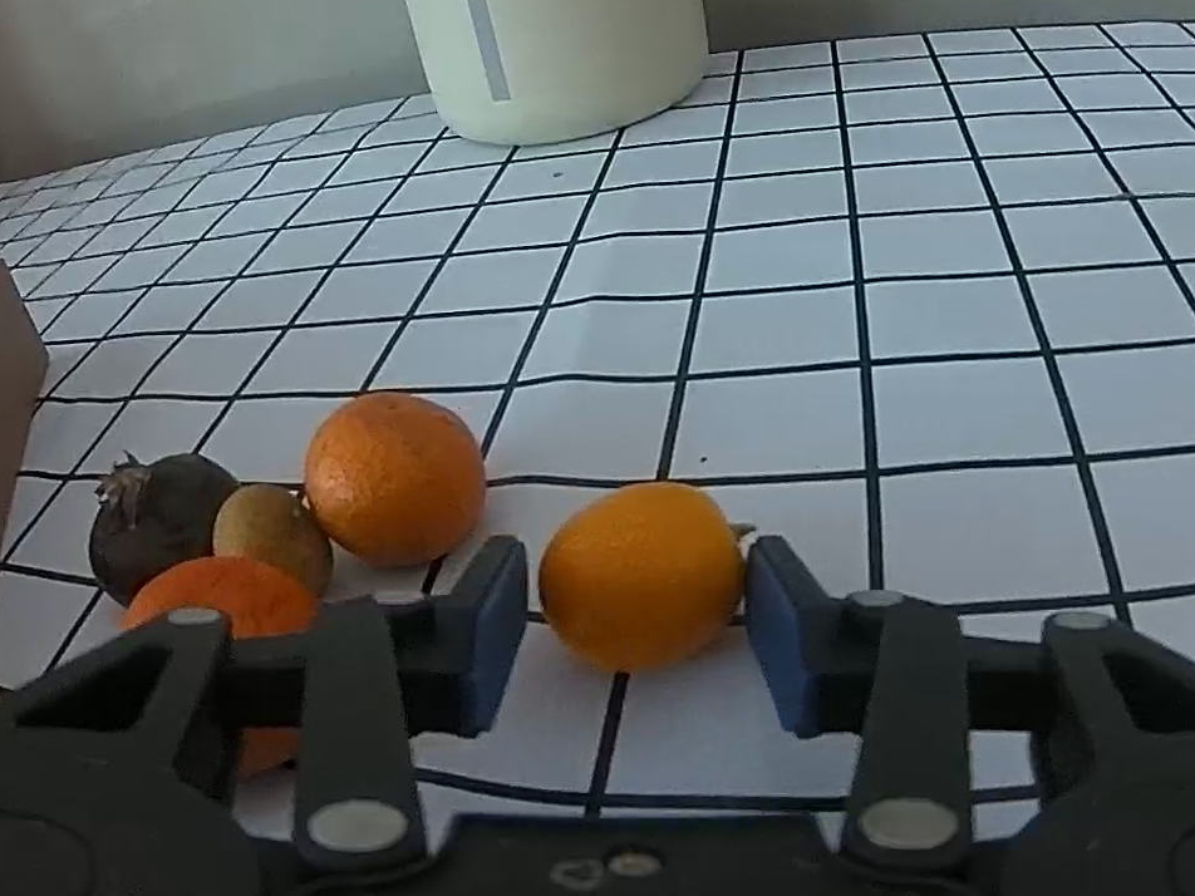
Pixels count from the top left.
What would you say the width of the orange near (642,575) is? ~3 cm
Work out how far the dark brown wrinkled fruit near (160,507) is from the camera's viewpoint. ~19 cm
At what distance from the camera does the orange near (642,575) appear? ~13 cm
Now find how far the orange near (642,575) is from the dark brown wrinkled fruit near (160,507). ~13 cm
